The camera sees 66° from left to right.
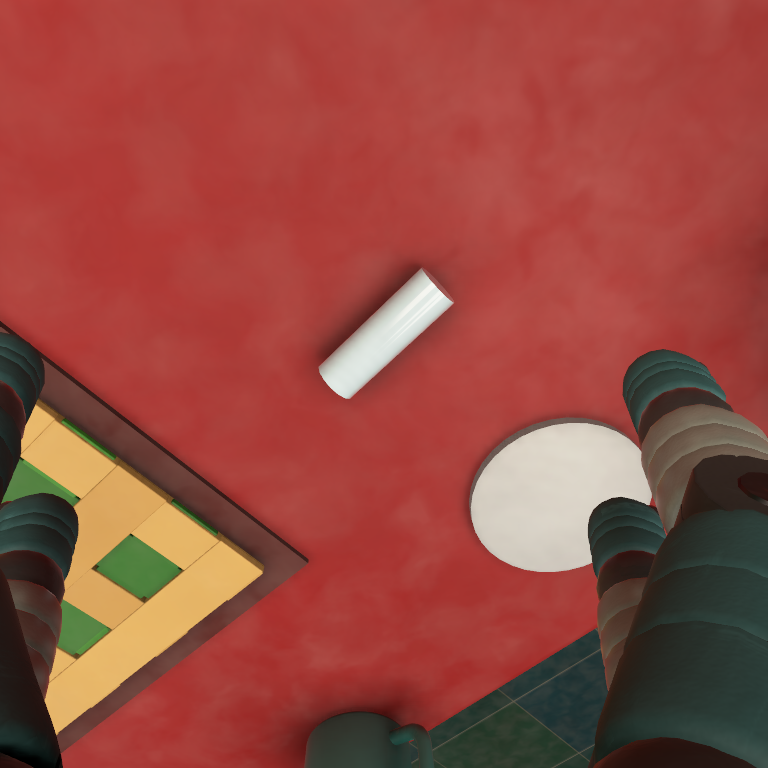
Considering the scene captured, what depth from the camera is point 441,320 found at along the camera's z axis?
0.336m

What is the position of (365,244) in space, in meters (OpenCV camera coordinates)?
(-0.010, -0.075, 0.316)

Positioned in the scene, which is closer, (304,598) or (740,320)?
(740,320)

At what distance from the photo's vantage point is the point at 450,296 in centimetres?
32.2

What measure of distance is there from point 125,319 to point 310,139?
143 mm

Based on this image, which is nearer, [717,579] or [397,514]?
[717,579]

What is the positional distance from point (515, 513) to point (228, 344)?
21.1 cm

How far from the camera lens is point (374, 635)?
44.2cm

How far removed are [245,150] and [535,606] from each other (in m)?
0.365

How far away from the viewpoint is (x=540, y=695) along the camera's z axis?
160.6 cm

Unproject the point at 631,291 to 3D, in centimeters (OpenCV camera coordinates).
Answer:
(14.1, -5.3, 33.3)

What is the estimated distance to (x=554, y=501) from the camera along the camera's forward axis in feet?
1.242

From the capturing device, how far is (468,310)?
0.334 m

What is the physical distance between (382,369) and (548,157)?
0.477 feet

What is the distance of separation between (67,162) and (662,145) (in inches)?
11.86

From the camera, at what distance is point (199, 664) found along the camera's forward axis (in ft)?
1.470

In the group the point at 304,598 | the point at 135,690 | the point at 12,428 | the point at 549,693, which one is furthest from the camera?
the point at 549,693

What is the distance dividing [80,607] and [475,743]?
1.624 m

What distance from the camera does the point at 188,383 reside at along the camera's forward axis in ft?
1.139

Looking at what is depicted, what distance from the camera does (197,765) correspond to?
1.640ft

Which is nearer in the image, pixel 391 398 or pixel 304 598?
pixel 391 398

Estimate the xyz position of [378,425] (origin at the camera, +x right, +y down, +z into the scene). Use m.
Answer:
(-0.003, 0.026, 0.364)

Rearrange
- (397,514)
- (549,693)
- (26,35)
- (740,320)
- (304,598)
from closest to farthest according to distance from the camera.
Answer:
(26,35)
(740,320)
(397,514)
(304,598)
(549,693)
